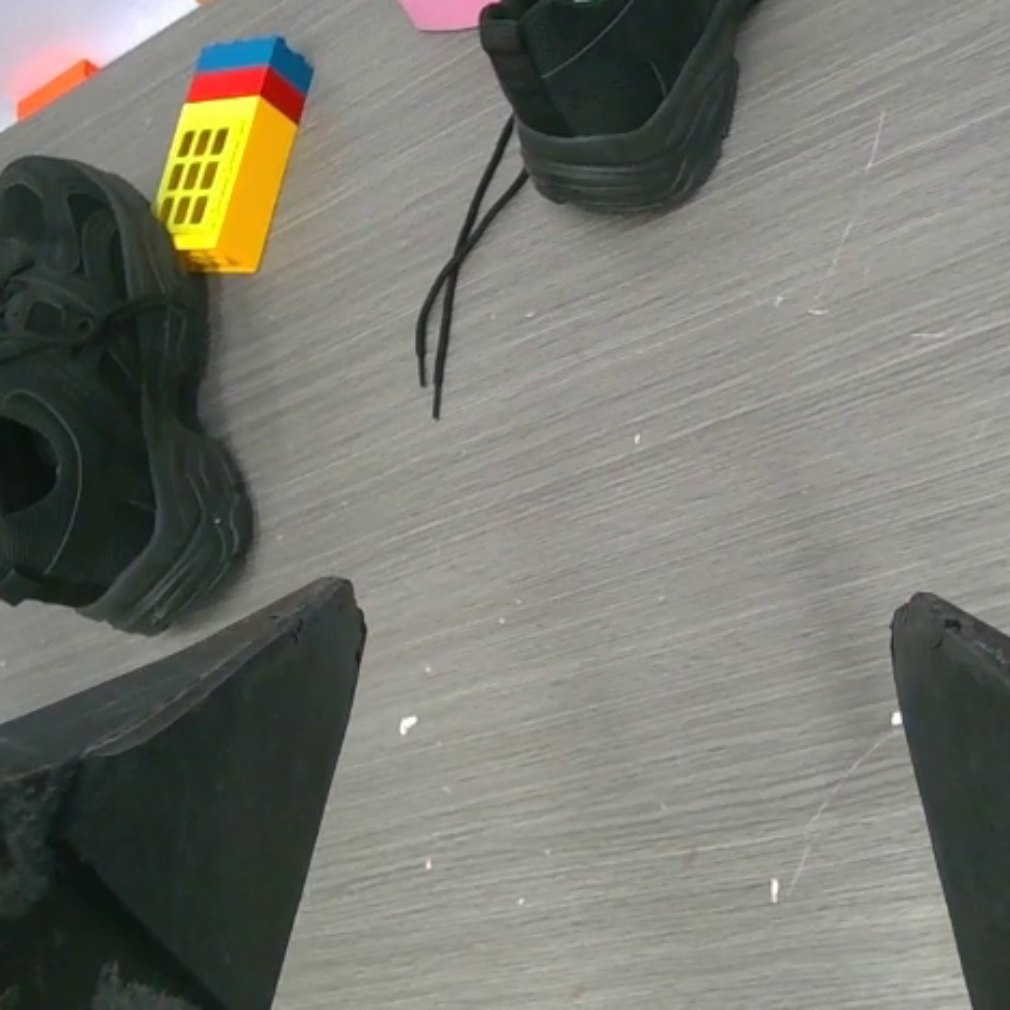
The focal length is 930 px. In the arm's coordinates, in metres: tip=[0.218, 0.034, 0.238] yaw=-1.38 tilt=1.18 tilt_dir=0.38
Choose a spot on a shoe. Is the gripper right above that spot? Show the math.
Shoe: at (119, 515)
Spot straight below the gripper: (890, 684)
Gap right in the image ≈ -0.342 m
Gap up in the image ≈ 0.083 m
Image right, in the arm's axes = (cos(yaw), sin(yaw)) = (cos(-1.38), sin(-1.38)) = (0.190, -0.982)
Image up, in the arm's axes = (-sin(yaw), cos(yaw)) = (0.982, 0.190)
Move = gap right × image right + gap up × image up = -0.342 × (0.190, -0.982) + 0.083 × (0.982, 0.190) = (0.017, 0.352) m
Goal = tip + move = (0.218, 0.034) + (0.017, 0.352) = (0.235, 0.386) m
Length of the move = √(0.017² + 0.352²) = 0.352 m
Lined up (within 0.02 m)? 0.352 ≥ 0.02, so no
